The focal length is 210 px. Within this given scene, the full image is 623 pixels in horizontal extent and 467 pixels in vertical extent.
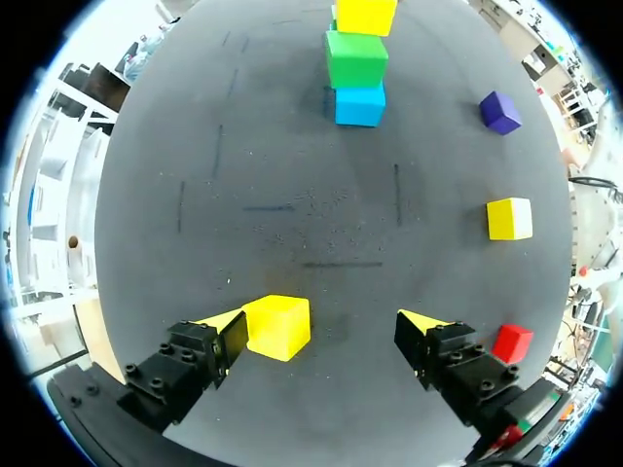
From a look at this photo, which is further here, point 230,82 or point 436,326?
point 230,82

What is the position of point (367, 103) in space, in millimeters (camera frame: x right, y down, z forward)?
(28, -81, 102)

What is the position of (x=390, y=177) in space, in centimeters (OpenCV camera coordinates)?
(4.7, -4.0, 12.8)

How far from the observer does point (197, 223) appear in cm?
13.1

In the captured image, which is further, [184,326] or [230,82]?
[230,82]

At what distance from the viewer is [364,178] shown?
0.421 ft

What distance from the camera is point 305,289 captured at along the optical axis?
5.05 inches

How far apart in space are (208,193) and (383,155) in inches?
4.99

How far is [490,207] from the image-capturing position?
4.80 inches

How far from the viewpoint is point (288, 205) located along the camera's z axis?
0.13 meters

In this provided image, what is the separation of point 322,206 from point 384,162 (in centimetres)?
5.3

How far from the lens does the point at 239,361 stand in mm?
128

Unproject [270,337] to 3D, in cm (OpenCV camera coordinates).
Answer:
(-2.7, 5.3, 9.9)

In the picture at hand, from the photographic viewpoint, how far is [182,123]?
13.4cm

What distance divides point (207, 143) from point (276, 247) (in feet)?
0.33

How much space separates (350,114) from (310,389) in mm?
199

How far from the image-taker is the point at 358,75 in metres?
0.09

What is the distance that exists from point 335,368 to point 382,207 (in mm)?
117

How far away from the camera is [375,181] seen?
0.13m

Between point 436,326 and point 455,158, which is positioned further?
point 455,158

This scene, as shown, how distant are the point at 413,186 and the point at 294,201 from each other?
8.1 centimetres
